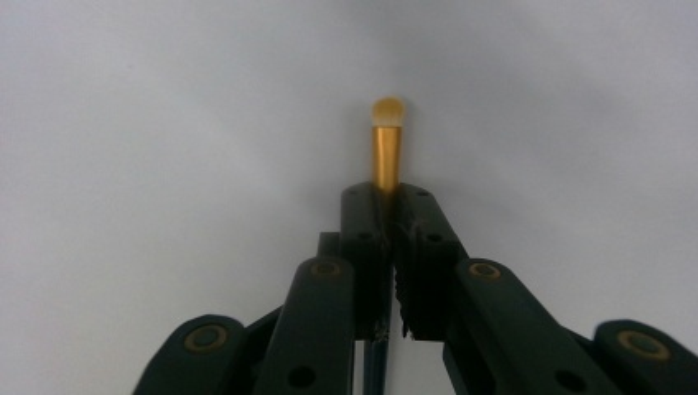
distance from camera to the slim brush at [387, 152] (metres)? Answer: 0.093
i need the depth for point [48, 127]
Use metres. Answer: 0.102
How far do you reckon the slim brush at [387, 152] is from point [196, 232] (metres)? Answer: 0.064
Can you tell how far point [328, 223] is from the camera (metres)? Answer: 0.113
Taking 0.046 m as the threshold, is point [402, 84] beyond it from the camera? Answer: Yes
